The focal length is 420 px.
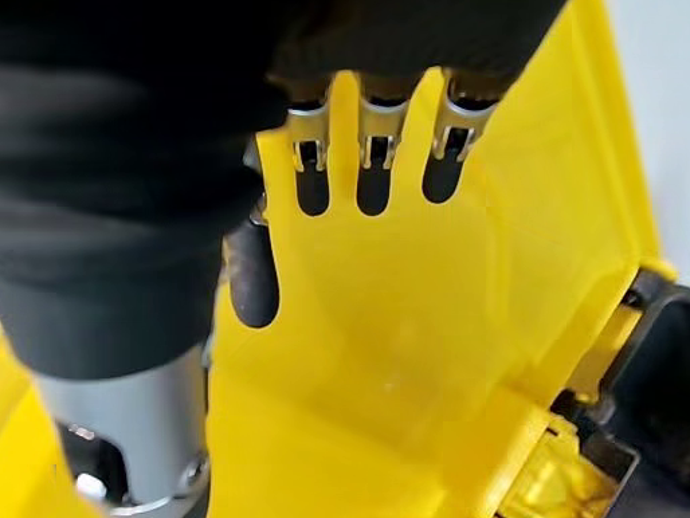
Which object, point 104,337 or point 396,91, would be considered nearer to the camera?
point 104,337

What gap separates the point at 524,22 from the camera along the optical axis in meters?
0.07

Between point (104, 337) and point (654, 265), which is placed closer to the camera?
point (104, 337)

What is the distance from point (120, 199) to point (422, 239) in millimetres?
181

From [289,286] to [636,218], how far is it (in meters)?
0.24

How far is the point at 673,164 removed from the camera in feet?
1.23

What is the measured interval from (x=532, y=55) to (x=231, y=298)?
12.2cm

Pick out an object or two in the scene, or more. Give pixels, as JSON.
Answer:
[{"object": "raised yellow lid", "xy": [449, 353]}]

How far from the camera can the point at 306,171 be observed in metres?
0.16

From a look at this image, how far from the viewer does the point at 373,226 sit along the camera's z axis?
0.644 feet

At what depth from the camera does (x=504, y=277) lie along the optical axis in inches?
10.45

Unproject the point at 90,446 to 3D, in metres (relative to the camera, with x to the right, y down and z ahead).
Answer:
(-0.040, 0.030, 0.061)

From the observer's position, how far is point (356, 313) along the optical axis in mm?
212

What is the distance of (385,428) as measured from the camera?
0.24m

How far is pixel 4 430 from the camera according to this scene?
0.402 ft

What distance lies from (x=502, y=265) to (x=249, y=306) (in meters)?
0.16

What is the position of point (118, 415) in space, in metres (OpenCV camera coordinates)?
(-0.035, 0.024, 0.061)

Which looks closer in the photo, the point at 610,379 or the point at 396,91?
the point at 396,91
